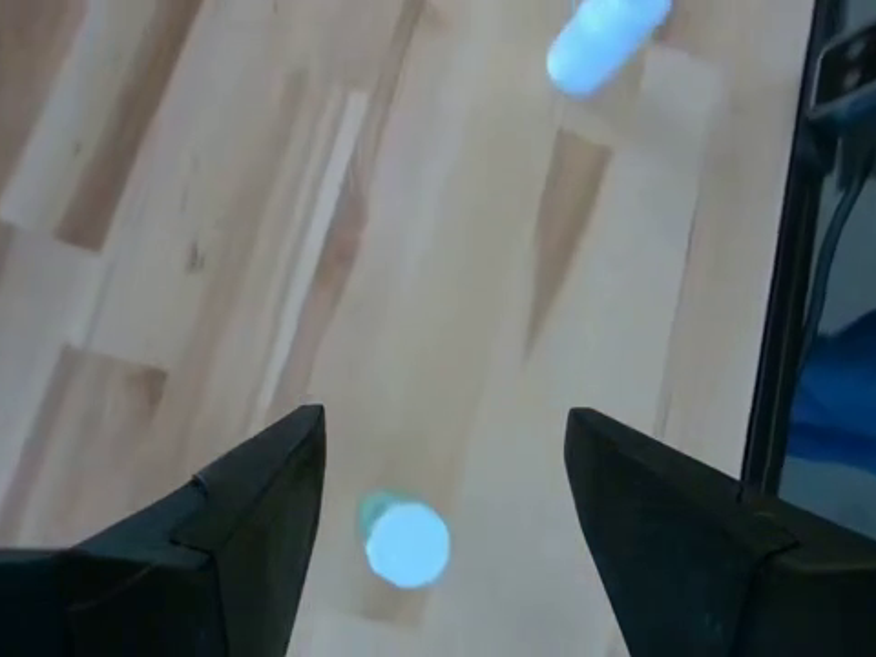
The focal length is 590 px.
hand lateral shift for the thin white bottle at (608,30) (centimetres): 7.8 right
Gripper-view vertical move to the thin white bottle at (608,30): up
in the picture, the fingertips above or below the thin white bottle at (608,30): below
